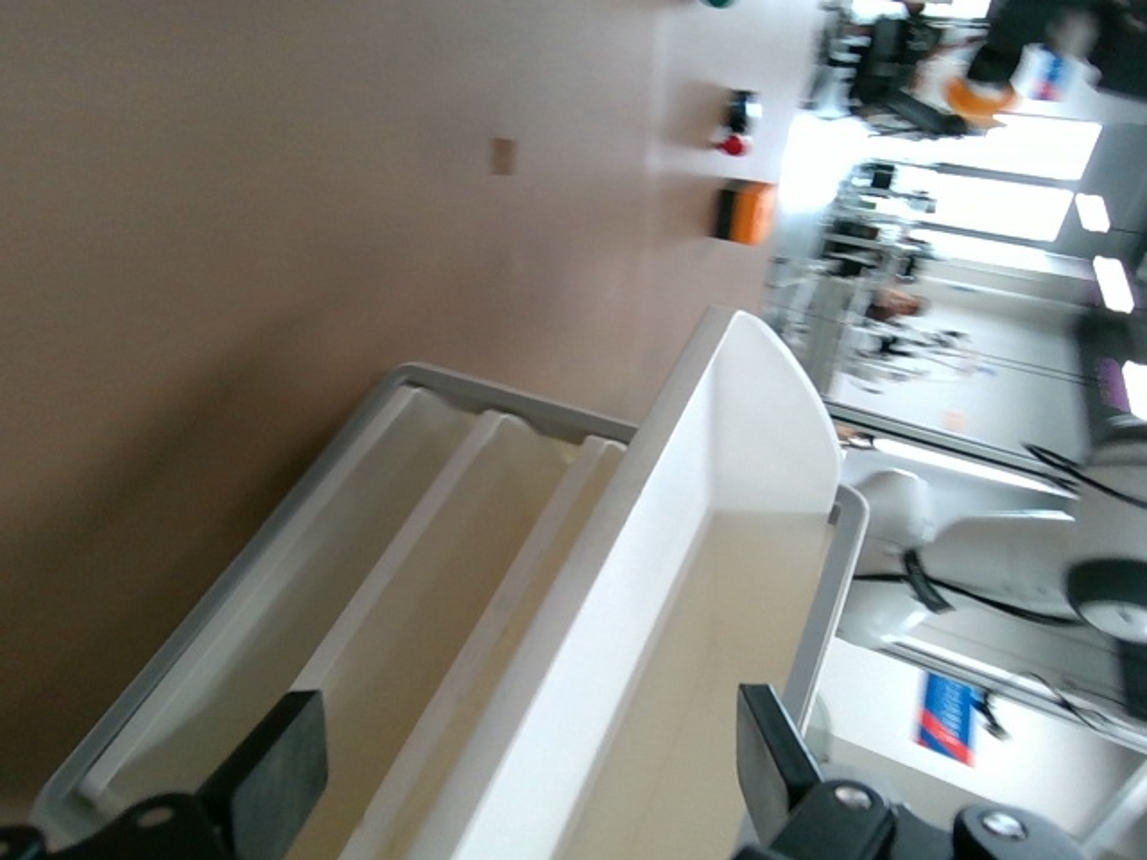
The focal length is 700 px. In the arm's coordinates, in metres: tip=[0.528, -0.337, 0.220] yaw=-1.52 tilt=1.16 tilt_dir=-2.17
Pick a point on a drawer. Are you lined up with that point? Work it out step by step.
Drawer: pixel (717, 482)
Where the gripper would land if lowered straight down: (8, 434)
Gap right in the picture: about 0.174 m
Gap up in the picture: about -0.074 m
Picture right, in the arm's axes = (cos(yaw), sin(yaw)) = (cos(-1.52), sin(-1.52)) = (0.051, -0.999)
Picture up, in the arm's axes = (-sin(yaw), cos(yaw)) = (0.999, 0.051)
Move = gap right * picture right + gap up * picture up = 0.174 * (0.051, -0.999) + (-0.074) * (0.999, 0.051) = (-0.065, -0.178) m
Goal = tip + move = (0.528, -0.337) + (-0.065, -0.178) = (0.463, -0.515) m
Distance to move = sqrt((-0.065)^2 + (-0.178)^2) = 0.189 m
Lined up (within 0.02 m)? 0.189 >= 0.02, so no
